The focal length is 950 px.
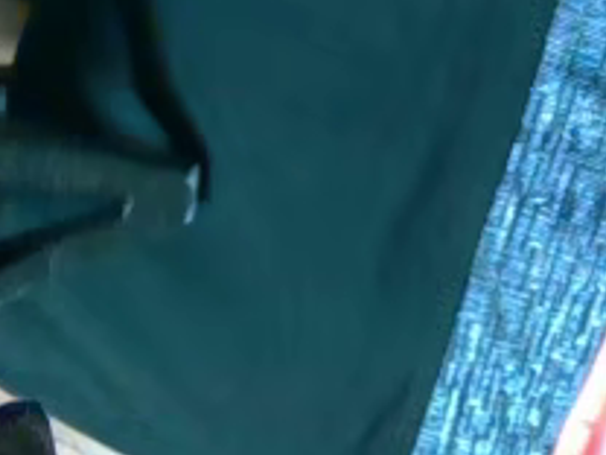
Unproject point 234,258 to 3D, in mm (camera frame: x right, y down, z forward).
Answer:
(-16, 7, 248)

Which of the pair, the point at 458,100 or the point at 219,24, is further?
the point at 219,24

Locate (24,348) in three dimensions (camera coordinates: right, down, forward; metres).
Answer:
(-0.072, 0.032, 0.282)

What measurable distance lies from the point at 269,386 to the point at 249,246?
0.036 meters

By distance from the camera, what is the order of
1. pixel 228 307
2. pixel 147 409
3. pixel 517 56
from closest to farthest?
pixel 517 56, pixel 228 307, pixel 147 409

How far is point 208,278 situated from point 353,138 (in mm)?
55

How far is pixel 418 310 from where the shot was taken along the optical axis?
22.6cm

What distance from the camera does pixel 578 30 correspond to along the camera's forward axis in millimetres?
190

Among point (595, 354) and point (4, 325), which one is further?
point (4, 325)

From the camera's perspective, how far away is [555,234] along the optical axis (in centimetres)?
20.4

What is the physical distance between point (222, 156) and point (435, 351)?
71 mm

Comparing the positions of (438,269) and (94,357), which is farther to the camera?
(94,357)

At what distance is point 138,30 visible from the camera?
244 millimetres

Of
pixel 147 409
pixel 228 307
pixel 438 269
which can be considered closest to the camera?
pixel 438 269

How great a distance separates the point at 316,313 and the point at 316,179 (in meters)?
0.034

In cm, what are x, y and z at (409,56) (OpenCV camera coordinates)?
(2.4, -3.9, 21.4)

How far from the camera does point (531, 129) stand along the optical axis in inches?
7.87

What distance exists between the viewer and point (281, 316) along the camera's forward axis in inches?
9.67

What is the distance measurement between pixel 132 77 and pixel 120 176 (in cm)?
3.8

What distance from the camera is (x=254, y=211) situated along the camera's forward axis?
0.242 metres

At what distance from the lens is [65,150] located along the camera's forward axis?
0.687ft

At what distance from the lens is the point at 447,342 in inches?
8.80
